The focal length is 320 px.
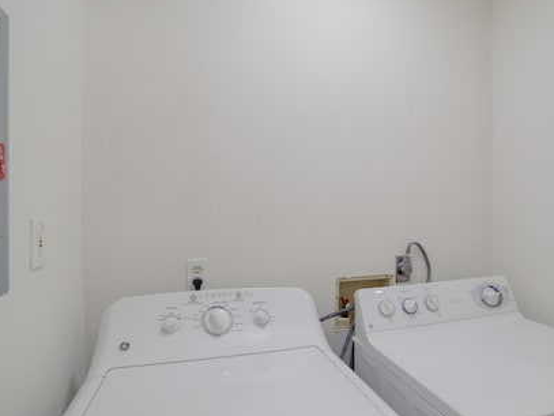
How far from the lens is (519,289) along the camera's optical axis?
1.35m

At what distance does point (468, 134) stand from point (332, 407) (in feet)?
4.71

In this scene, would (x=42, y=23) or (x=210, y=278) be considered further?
(x=210, y=278)

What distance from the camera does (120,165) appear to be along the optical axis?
1.21 m

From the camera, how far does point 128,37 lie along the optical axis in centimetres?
122

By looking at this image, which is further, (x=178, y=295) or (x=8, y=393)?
(x=178, y=295)

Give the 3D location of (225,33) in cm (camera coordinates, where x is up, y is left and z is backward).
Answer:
(67, 18, -127)

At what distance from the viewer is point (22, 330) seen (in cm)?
79

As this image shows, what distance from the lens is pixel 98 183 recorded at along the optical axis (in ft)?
3.92

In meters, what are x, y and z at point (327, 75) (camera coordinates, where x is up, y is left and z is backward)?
(0.57, -0.23, -1.35)

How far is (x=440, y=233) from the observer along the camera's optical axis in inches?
56.9

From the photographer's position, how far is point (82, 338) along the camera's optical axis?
46.6 inches

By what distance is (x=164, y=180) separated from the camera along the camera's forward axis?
4.03 feet

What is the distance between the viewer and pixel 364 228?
1.37 metres

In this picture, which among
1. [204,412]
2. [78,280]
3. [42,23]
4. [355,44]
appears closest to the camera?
[204,412]

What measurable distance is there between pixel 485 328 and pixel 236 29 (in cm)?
150

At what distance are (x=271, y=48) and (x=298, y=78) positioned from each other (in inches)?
6.1

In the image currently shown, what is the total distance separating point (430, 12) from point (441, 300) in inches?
53.0

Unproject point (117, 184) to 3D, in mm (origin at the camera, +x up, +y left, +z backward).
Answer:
(80, 545, -1205)

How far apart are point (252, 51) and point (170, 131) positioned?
45 cm

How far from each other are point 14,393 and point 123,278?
0.48 metres

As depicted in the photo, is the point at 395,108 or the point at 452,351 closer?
the point at 452,351

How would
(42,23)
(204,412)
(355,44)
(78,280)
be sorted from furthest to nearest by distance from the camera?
(355,44) → (78,280) → (42,23) → (204,412)
